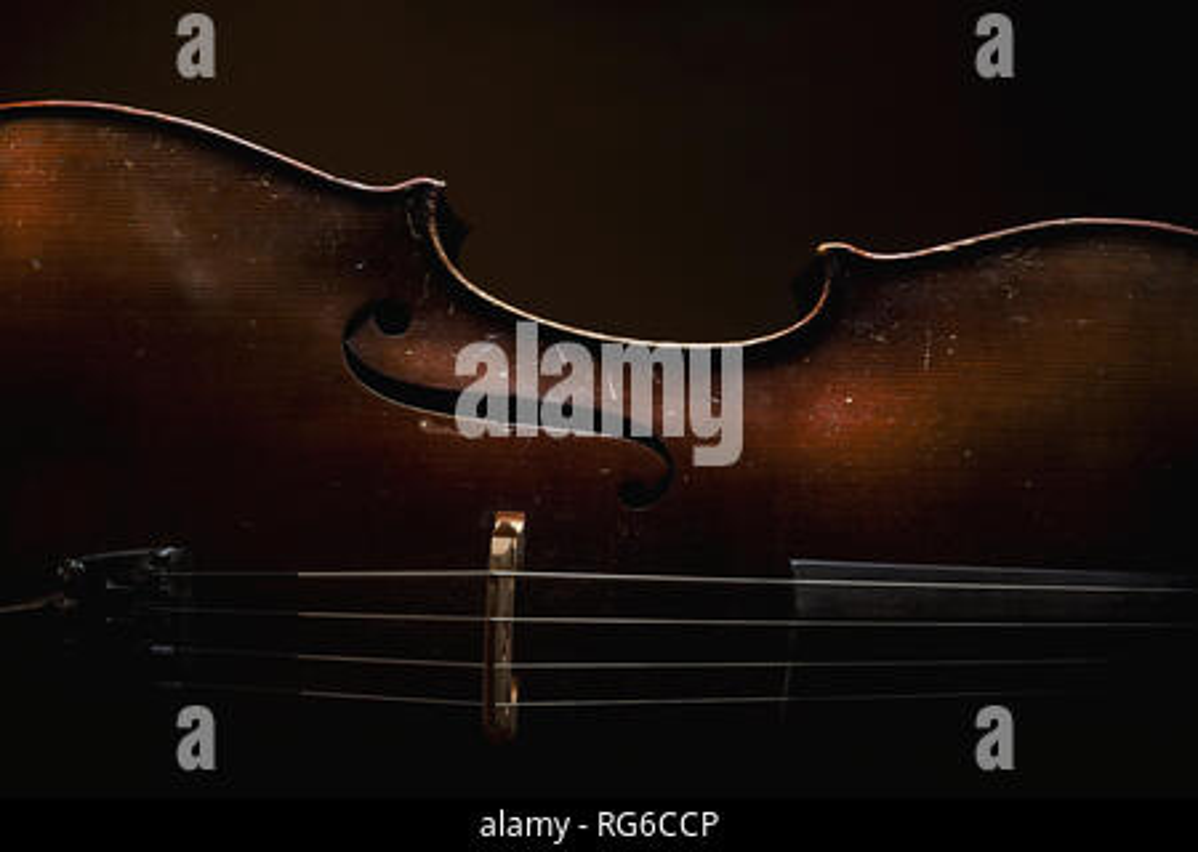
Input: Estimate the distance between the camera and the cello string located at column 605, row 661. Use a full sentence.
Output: The depth at the cello string located at column 605, row 661 is 46.9 centimetres.
